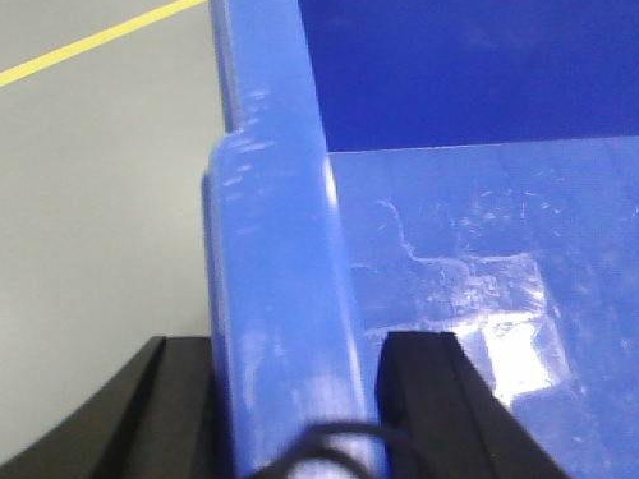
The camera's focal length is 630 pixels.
(1) what depth is the surface at (x=482, y=144) at
(Unit: cm)
Solution: 33.5
(2) what depth is the surface at (x=441, y=382) at
(Unit: cm)
Solution: 9.6
(3) what depth is the surface at (x=438, y=110) at
(Unit: cm)
Solution: 27.3
(4) what depth is the surface at (x=523, y=247) at
(Unit: cm)
Solution: 31.5
(5) what depth is the surface at (x=225, y=318) at
(Unit: cm)
Solution: 10.2
(6) what depth is the surface at (x=459, y=457) at
(Unit: cm)
Solution: 8.2
